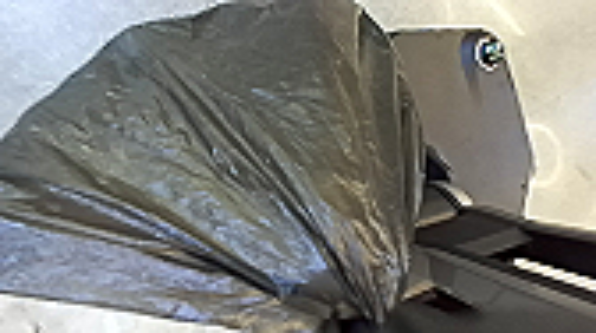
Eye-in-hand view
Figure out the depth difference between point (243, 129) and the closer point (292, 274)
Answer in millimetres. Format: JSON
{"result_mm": 25}
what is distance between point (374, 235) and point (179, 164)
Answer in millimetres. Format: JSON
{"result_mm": 92}
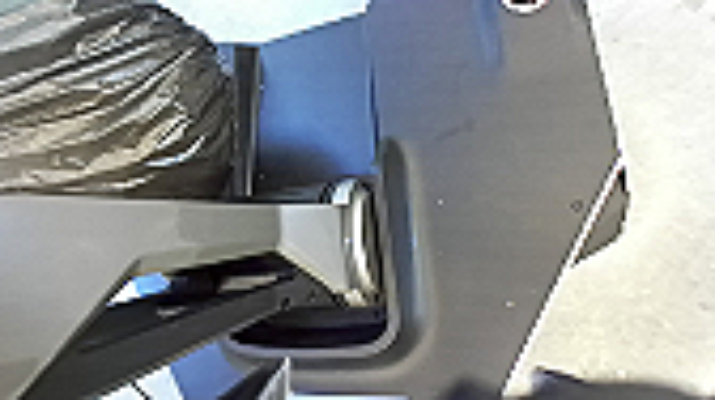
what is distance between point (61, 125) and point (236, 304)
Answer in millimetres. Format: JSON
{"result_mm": 191}
